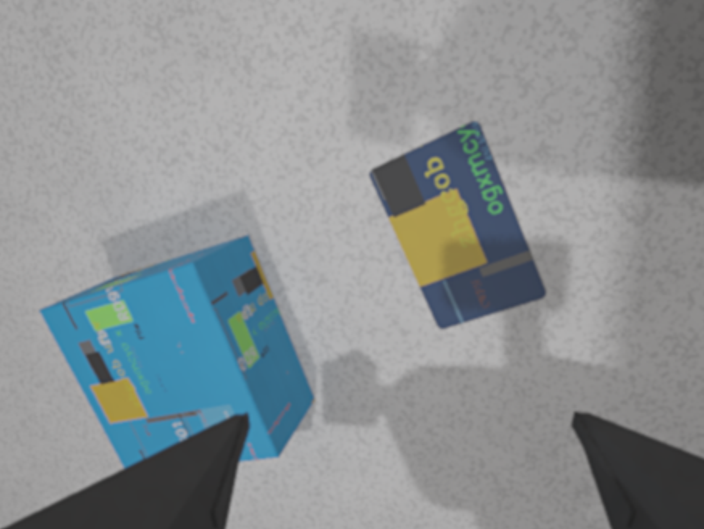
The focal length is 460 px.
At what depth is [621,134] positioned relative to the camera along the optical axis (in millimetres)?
180

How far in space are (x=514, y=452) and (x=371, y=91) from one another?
0.637 ft

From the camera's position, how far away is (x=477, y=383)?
0.231 m

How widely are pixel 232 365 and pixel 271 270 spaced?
0.058m

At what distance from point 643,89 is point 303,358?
202mm

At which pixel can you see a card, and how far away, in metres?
[458, 228], 0.209 metres

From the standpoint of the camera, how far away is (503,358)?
22.3cm

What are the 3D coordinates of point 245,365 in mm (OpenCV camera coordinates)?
(-49, 47, 214)

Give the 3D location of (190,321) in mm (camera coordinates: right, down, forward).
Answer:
(-72, 26, 208)

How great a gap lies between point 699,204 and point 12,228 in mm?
366

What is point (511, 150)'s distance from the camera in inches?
7.62

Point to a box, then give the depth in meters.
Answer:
(184, 352), 0.214 meters

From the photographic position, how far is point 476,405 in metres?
0.236

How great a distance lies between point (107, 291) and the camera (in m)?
0.216

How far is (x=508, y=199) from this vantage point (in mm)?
199

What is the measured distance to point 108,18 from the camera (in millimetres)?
229
